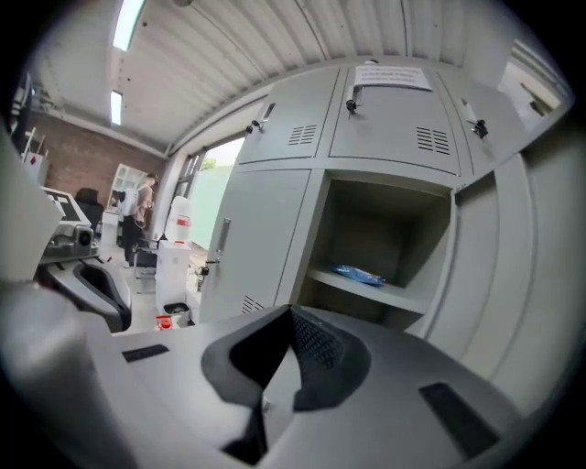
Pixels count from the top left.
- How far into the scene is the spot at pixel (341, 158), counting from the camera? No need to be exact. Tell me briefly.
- Close to 25 centimeters.
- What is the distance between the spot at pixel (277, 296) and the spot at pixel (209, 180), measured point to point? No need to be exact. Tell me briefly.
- Around 243 centimeters.
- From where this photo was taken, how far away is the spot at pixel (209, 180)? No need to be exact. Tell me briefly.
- Approximately 200 centimeters.
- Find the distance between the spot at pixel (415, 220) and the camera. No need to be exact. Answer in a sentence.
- I'd say 38 centimeters.
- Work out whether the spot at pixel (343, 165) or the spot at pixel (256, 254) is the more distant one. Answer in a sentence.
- The spot at pixel (256, 254) is deeper.
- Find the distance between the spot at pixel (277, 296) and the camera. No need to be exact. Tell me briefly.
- Maybe 27 centimeters.
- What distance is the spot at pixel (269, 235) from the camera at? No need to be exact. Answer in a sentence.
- That's 30 centimeters.
